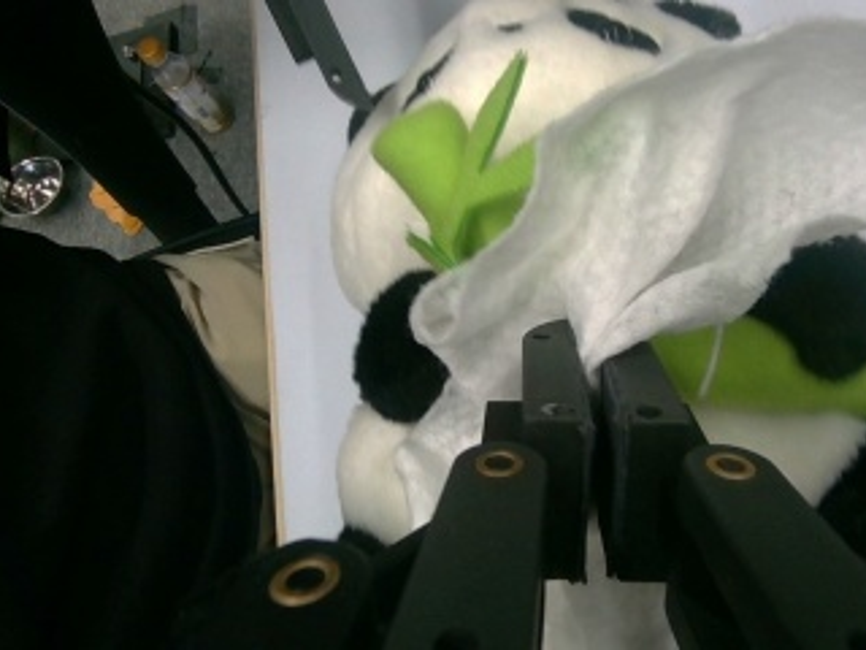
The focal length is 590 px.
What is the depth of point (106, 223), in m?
1.095
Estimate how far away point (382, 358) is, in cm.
11.5
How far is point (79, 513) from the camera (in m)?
0.268
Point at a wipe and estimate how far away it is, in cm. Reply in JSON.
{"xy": [802, 131], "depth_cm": 9.2}
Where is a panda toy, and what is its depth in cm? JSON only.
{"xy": [818, 396], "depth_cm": 9.6}
